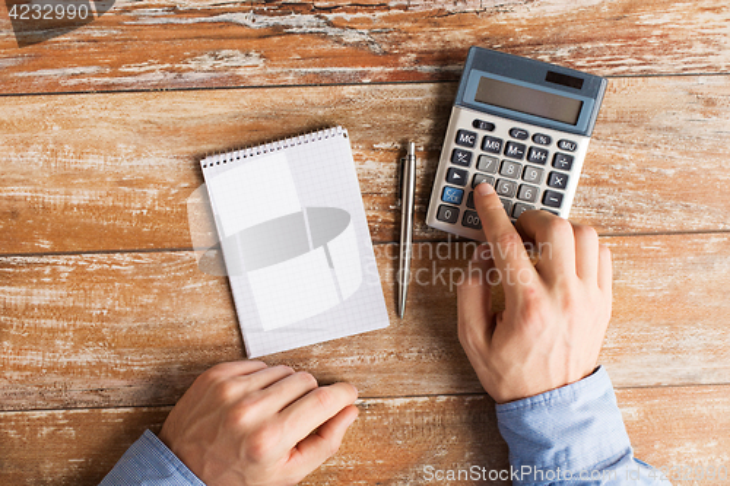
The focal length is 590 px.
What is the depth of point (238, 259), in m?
0.443
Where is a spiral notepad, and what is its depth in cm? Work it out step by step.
Position in the image: (297, 241)
Opposite edges: (273, 142), (320, 340)
Span in pixels = √((320 − 273)² + (340 − 142)²) = 204 px
True span ≈ 15.3 cm
Depth = focal length × true span / span in pixels = 590 × 15.3 / 204 = 44.2 cm
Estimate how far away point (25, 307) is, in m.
0.450
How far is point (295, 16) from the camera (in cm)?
43.5
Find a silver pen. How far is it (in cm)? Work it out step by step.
Position in the image: (406, 224)
Opposite edges: (402, 317), (410, 142)
Span in pixels = √((410 − 402)² + (317 − 142)²) = 175 px
True span ≈ 12.9 cm
Depth = focal length × true span / span in pixels = 590 × 12.9 / 175 = 43.5 cm
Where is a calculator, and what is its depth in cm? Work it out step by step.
Position in the image: (513, 139)
Opposite edges: (443, 229), (568, 69)
Span in pixels = √((568 − 443)² + (229 − 69)²) = 203 px
True span ≈ 14.7 cm
Depth = focal length × true span / span in pixels = 590 × 14.7 / 203 = 42.7 cm
